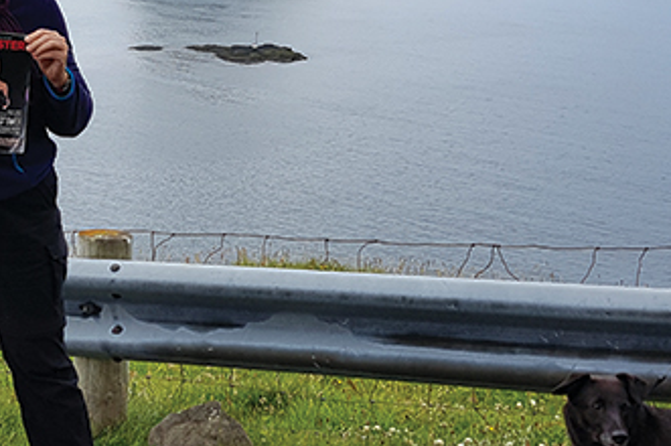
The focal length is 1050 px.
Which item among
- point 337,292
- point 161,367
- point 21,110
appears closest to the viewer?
point 21,110

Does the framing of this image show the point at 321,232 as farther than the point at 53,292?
Yes

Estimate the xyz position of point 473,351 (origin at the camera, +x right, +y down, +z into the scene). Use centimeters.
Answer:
(52, 50, 433)

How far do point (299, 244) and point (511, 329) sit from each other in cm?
3688

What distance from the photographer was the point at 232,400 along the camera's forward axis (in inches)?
227

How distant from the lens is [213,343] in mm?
4445

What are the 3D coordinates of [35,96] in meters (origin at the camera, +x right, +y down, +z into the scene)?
(-1.10, -0.46, 3.75)

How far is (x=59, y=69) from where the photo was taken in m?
3.61

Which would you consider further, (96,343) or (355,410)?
(355,410)

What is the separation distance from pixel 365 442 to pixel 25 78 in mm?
2344

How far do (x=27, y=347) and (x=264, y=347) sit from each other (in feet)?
3.24

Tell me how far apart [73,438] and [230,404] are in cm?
166

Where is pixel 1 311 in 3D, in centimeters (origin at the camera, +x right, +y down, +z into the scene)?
(-127, 34, 392)

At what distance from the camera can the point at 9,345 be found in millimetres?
3987

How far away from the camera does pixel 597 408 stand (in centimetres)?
362

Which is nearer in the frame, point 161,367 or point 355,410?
point 355,410

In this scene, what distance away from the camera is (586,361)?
14.1 feet

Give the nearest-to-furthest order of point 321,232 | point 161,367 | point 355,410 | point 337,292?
point 337,292, point 355,410, point 161,367, point 321,232

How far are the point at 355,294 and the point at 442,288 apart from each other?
0.34 meters

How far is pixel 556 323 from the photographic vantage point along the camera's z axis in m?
4.29

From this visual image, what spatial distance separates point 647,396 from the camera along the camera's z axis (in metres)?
3.97

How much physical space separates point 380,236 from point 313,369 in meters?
41.8

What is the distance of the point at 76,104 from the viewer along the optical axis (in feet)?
12.5
